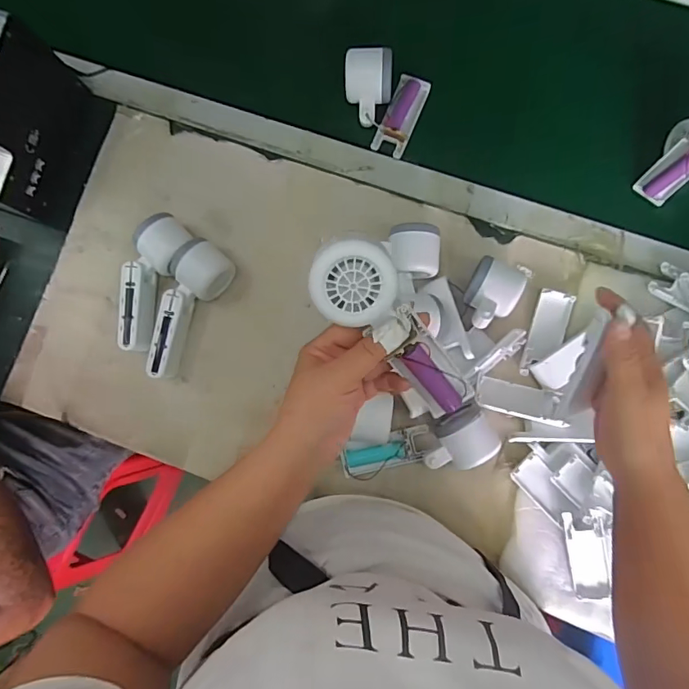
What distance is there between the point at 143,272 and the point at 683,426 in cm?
60.8

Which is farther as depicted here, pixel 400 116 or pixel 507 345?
pixel 400 116

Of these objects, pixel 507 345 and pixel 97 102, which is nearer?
pixel 507 345

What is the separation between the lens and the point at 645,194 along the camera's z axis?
0.57 m

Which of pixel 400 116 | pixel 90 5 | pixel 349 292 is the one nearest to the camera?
pixel 349 292

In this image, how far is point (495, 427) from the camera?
56.0cm

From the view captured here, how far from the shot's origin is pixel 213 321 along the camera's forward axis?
592 millimetres

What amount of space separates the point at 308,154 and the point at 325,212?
75 mm

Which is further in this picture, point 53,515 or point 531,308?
point 53,515

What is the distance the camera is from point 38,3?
93.7 cm

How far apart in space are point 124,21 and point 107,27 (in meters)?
0.04

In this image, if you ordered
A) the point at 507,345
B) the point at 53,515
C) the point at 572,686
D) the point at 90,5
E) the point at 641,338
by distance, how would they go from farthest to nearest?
the point at 90,5
the point at 53,515
the point at 507,345
the point at 641,338
the point at 572,686

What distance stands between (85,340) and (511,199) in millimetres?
547

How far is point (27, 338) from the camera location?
0.60m

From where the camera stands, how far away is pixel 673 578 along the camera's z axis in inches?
12.95

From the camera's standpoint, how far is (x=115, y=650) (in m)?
0.29

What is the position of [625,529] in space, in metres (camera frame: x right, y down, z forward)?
(0.206, 0.135, 0.354)

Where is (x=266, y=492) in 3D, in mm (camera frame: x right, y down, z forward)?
(-52, 97, 318)

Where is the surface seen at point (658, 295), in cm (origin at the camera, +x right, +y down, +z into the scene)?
(35.6, -5.5, 54.9)

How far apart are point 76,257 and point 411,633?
580 millimetres

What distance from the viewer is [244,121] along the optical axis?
2.006ft

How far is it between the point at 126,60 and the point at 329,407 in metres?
1.10

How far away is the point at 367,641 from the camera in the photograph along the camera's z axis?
218mm
